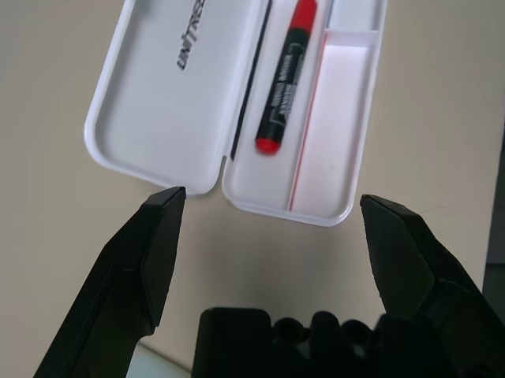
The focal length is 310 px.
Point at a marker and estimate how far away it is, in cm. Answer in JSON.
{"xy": [278, 109], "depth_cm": 21.3}
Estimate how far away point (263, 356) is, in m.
0.057
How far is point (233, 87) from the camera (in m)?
0.225
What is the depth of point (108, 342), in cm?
7.0
